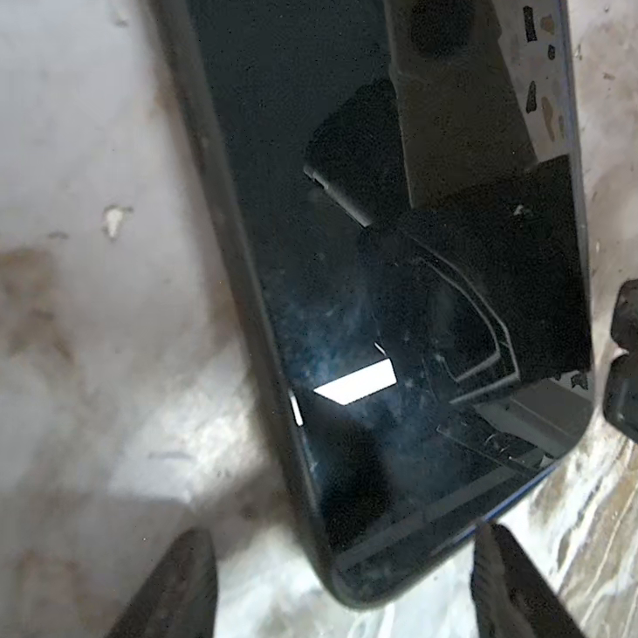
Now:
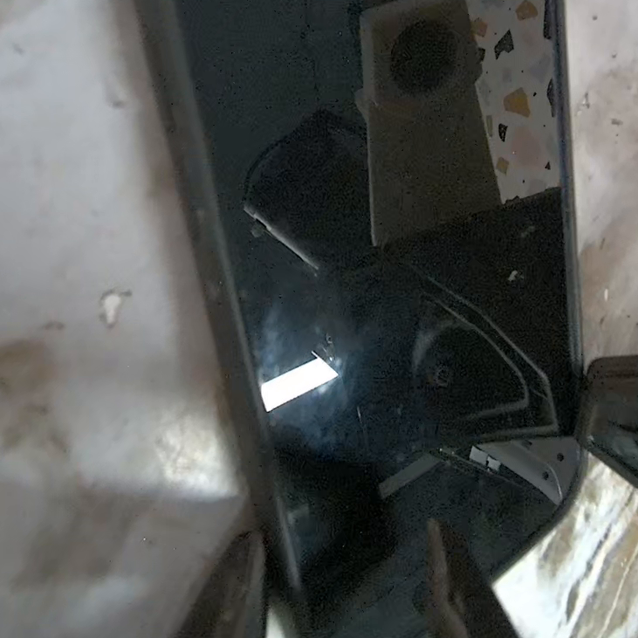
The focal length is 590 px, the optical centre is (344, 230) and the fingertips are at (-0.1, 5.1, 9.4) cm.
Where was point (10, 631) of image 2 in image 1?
[15, 530]
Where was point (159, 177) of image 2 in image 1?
[159, 98]
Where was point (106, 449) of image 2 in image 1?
[108, 360]
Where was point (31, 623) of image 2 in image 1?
[36, 524]
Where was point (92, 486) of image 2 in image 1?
[94, 395]
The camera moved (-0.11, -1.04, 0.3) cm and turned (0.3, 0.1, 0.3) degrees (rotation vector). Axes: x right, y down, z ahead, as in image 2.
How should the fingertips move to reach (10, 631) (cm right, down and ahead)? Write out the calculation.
In image 1: (15, 530)
Lens distortion: small
Corrected for the turn = (15, 530) rotated by (-0.3, -0.1, -0.3) degrees = (14, 536)
Shift in y = 536 − 631 = -95 px
Pixels from centre = 536 − 230 = 306 px
Depth = (focal length × move down − pixels from centre × move ahead) ÷ shift = (590 × (-1.04) − 306 × 0.3) ÷ (-95) = (-613.6 − 91.8) ÷ (-95) = -705.4 ÷ (-95) = 7.4 cm
Right of the camera ≈ -4.2 cm
Down from the camera ≈ 4.7 cm
From the fingertips = (right, down, depth) − fingertips = (-4.2, 4.7, 7.4) − (-0.1, 5.1, 9.4) = (-4.1, -0.4, -2.0) cm
If I closed now, would that point be between the fingertips? maybe
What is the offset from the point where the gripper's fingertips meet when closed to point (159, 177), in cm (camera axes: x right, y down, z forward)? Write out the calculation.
In image 1: (159, 98)
Lens distortion: small
Corrected for the turn = (159, 98) rotated by (-0.3, -0.1, -0.3) degrees = (157, 102)
Shift in y = 102 − 177 = -75 px
Pixels from centre = 102 − 230 = -128 px
Depth = (focal length × move down − pixels from centre × move ahead) ÷ shift = (590 × (-1.04) − (-128) × 0.3) ÷ (-75) = (-613.6 − (-38.4)) ÷ (-75) = -575.2 ÷ (-75) = 7.7 cm
Right of the camera = (x − centre x) × depth ÷ focal length = (159 − 344) × 7.7 ÷ 590 = -2.4 cm
Down from the camera = (y − centre y) × depth ÷ focal length = (177 − 230) × 7.7 ÷ 590 = -0.7 cm
From the fingertips = (right, down, depth) − fingertips = (-2.4, -0.7, 7.7) − (-0.1, 5.1, 9.4) = (-2.3, -5.8, -1.7) cm
If I closed now, would that point be between the fingertips? no
